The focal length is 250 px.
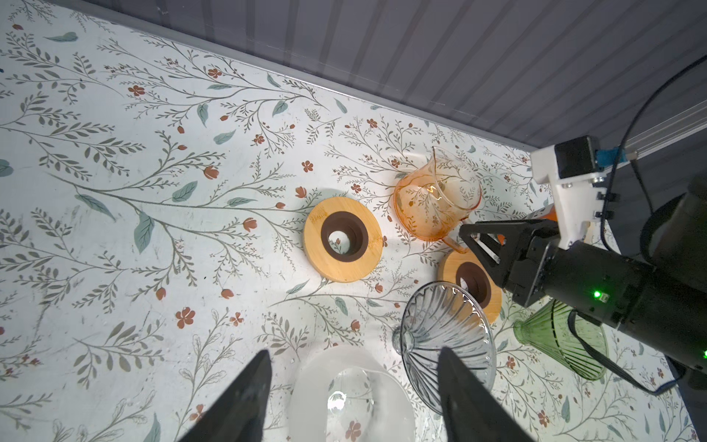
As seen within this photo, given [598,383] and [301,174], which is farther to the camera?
[598,383]

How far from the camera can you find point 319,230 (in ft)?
0.944

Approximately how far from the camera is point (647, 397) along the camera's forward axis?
0.426 m

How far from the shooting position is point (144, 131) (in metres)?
0.282

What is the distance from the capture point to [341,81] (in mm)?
452

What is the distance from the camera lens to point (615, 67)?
437mm

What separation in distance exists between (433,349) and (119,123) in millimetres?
426

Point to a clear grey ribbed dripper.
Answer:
(446, 332)

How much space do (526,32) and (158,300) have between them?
1.917 ft

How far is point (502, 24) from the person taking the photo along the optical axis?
37.1 cm

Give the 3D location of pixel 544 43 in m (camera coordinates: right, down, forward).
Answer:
(0.306, -0.267, 0.398)

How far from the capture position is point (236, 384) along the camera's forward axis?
7.5 cm

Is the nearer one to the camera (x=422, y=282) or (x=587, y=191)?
(x=587, y=191)

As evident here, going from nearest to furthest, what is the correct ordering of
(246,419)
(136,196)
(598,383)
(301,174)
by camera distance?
(246,419)
(136,196)
(301,174)
(598,383)

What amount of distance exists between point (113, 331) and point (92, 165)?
0.519 feet

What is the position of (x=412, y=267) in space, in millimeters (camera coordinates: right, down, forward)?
(83, 61, 348)

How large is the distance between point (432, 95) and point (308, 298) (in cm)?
42.1

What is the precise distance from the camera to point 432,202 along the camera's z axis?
1.055ft

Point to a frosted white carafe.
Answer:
(352, 394)
